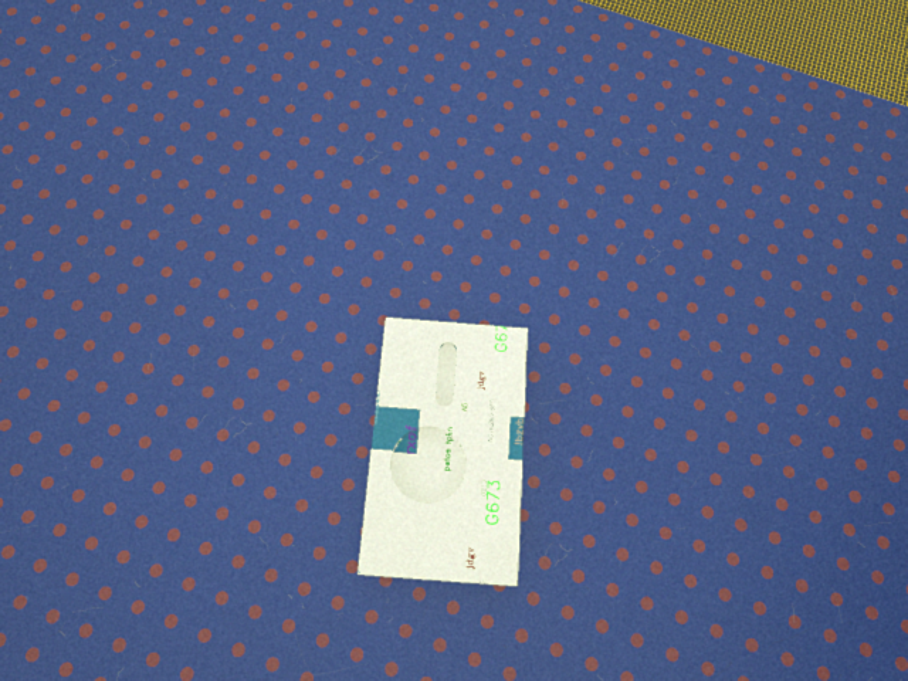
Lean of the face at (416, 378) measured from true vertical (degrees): 90 deg
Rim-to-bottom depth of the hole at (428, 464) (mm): 5mm
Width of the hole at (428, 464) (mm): 33mm
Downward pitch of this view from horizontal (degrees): 73 deg
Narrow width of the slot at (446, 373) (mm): 8mm
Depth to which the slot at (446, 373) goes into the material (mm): 3mm
